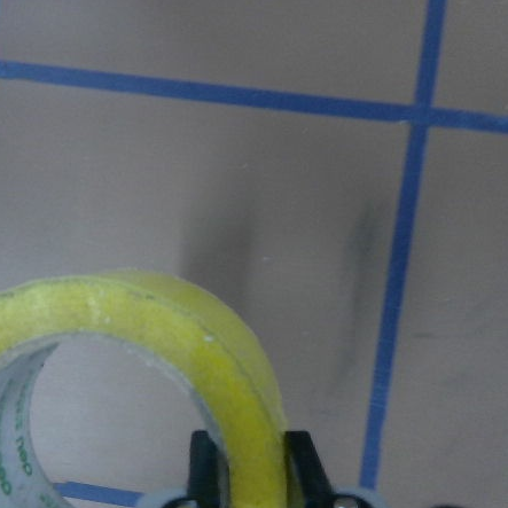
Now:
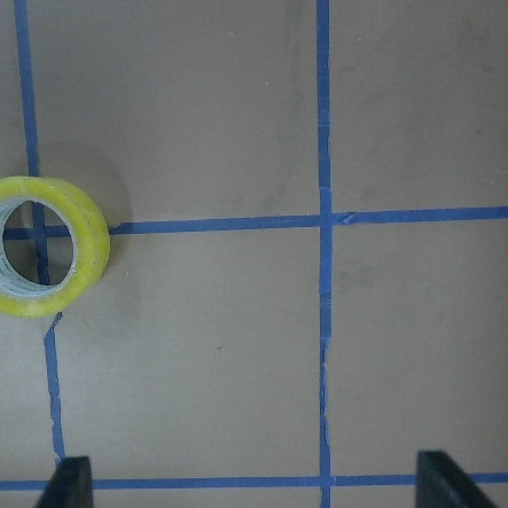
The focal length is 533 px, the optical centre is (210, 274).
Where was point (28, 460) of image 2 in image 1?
out of view
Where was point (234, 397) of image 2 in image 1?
out of view
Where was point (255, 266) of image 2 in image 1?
out of view
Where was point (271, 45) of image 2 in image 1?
[319, 282]
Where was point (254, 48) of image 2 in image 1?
[294, 282]
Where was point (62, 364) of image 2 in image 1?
out of view
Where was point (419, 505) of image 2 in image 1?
on the gripper
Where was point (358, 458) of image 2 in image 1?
out of view
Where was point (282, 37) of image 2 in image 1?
[337, 274]
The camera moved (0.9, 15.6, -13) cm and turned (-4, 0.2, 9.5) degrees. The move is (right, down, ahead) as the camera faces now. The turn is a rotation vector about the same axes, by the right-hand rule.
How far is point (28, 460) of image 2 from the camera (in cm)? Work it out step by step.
Match in image 1: out of view, so can't triangulate
Depth ≈ 50.1 cm
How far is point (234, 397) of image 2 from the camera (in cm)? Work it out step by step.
Match in image 1: out of view, so can't triangulate
Depth ≈ 48.0 cm
